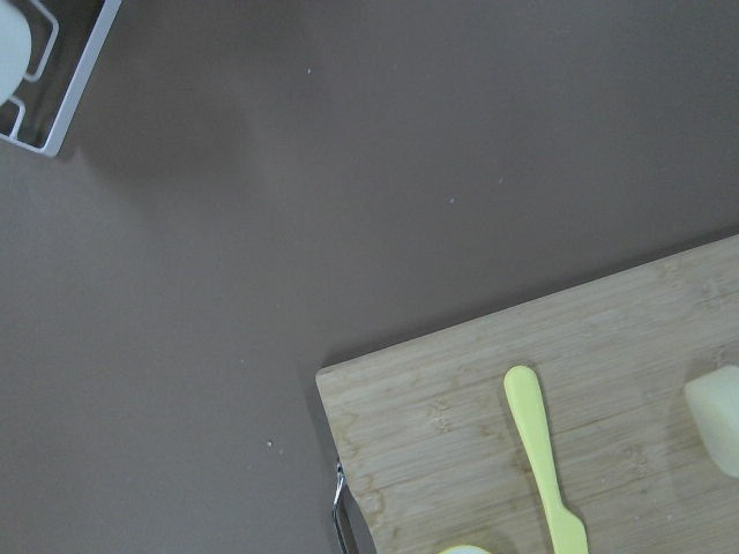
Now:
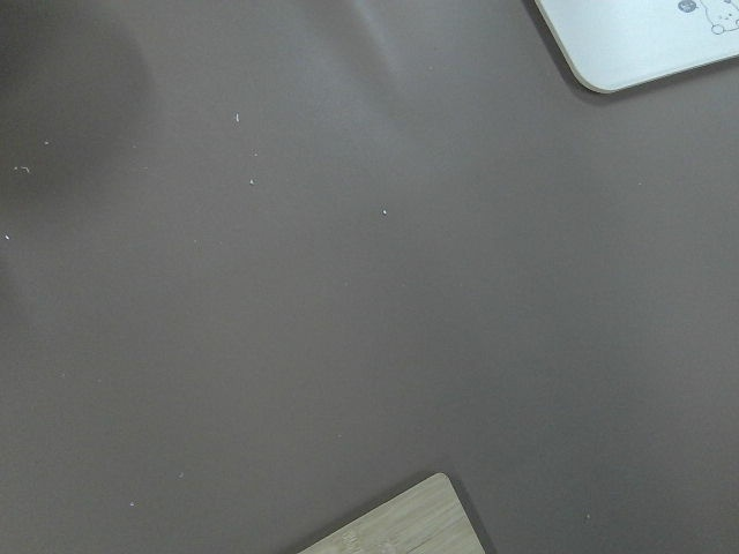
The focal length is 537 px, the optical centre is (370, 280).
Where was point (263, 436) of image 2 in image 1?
[585, 157]
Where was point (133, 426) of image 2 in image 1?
[457, 128]
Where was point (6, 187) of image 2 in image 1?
out of view
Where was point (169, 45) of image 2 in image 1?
out of view
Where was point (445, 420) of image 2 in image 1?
out of view
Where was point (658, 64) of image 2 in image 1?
out of view
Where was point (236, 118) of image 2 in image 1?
out of view
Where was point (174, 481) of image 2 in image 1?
[494, 187]
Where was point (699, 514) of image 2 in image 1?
out of view
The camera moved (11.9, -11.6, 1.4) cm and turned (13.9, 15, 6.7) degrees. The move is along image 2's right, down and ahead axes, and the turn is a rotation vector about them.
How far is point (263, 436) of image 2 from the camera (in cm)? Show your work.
Same point in image 1: (585, 157)
Lens distortion: small
Corrected for the turn = (585, 157) rotated by (-13.9, -15, -6.7) degrees = (423, 279)
Shift in x = 423 - 263 = 160 px
Pixels from centre = 423 - 370 = 53 px
Depth = (focal length * move right - pixels from centre * move ahead) / shift = (537 * 11.9 - 53 * 1.4) / 160 = (6390.3 - 74.2) / 160 = 6316.1 / 160 = 39.5 cm
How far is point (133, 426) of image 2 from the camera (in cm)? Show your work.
Same point in image 1: (457, 128)
Lens distortion: small
Corrected for the turn = (457, 128) rotated by (-13.9, -15, -6.7) degrees = (304, 262)
Shift in x = 304 - 133 = 171 px
Pixels from centre = 304 - 370 = -66 px
Depth = (focal length * move right - pixels from centre * move ahead) / shift = (537 * 11.9 - (-66) * 1.4) / 171 = (6390.3 - (-92.4)) / 171 = 6482.7 / 171 = 37.9 cm
